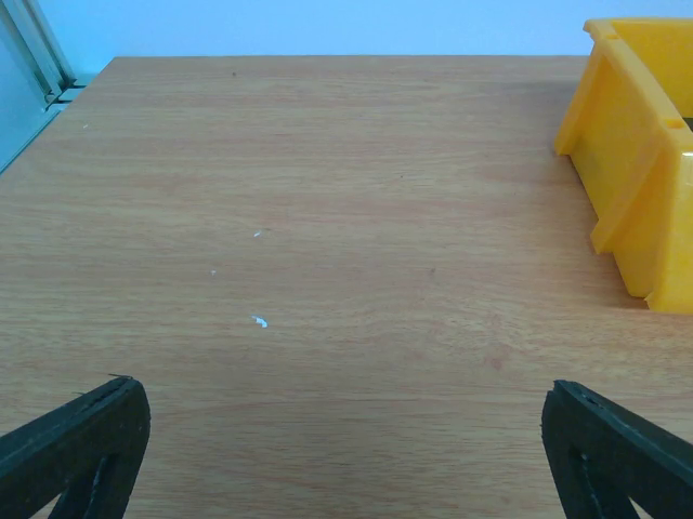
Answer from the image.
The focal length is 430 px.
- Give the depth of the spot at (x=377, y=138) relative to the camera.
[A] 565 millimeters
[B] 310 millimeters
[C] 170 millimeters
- B
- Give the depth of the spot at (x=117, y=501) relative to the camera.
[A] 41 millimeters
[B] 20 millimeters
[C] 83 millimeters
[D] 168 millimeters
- C
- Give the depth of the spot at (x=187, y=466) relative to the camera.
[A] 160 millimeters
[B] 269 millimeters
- A
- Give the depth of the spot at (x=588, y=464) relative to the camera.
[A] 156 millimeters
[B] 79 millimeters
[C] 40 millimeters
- B
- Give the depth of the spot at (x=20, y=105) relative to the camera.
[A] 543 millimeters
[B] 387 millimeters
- B
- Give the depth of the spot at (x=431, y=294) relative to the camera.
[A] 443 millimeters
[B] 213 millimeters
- B
